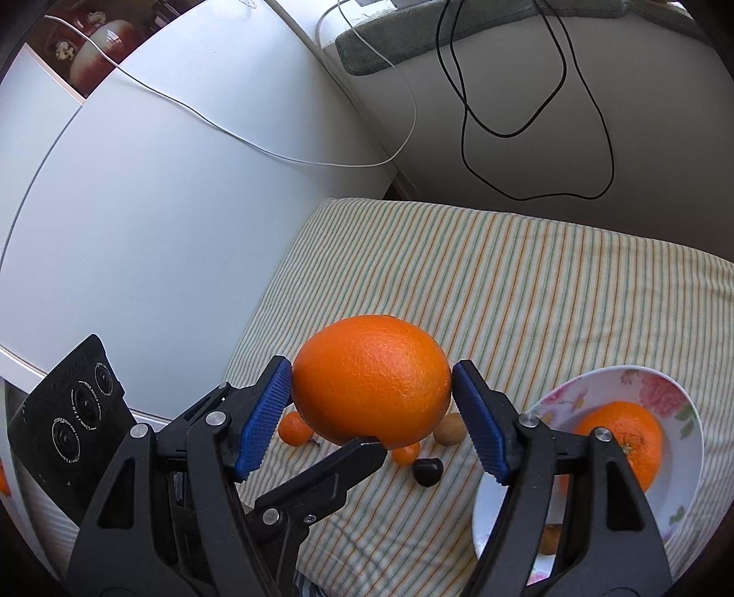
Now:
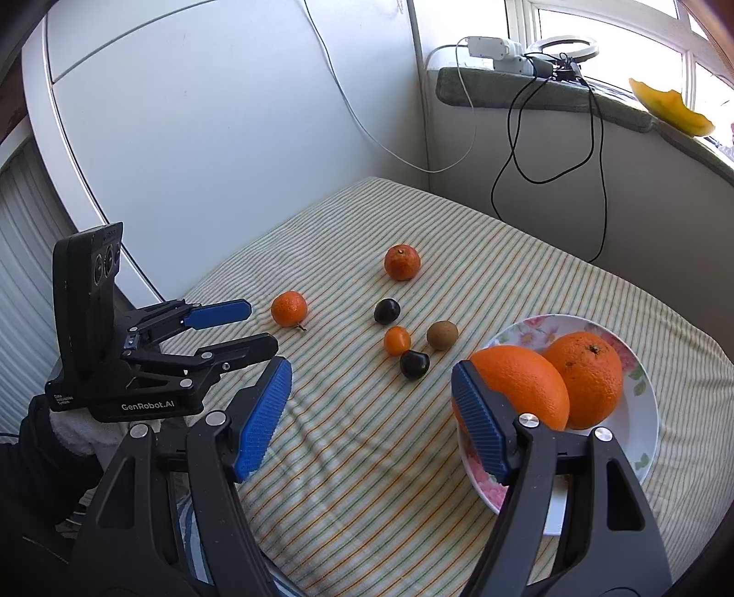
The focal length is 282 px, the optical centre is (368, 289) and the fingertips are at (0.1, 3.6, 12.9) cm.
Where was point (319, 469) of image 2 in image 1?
[374, 567]
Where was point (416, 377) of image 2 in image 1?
[434, 483]
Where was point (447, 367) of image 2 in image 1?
[463, 459]
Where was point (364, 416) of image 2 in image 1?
[396, 521]
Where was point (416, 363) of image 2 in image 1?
[431, 476]
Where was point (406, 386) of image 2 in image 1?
[426, 489]
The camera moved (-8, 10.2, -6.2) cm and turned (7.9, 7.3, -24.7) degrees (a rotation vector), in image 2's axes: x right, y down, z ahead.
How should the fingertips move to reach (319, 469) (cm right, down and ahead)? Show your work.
In image 1: (374, 567)
Lens distortion: too large to triangulate
Depth by eye ≈ 17.4 cm
Right of the camera ≈ -3.6 cm
Down from the camera ≈ 13.2 cm
From the fingertips = (right, down, depth) - fingertips = (-3.6, 13.2, 17.4) - (0.1, 3.6, 12.9) = (-3.7, 9.6, 4.5) cm
If I closed now, would that point be between the fingertips? no
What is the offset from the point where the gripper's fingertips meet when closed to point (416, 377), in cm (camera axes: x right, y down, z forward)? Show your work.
In image 1: (434, 483)
Lens distortion: too large to triangulate
Depth by eye ≈ 21.1 cm
Right of the camera ≈ 3.8 cm
Down from the camera ≈ 6.9 cm
From the fingertips = (right, down, depth) - fingertips = (3.8, 6.9, 21.1) - (0.1, 3.6, 12.9) = (3.7, 3.3, 8.2) cm
If I closed now, would that point be between the fingertips? no
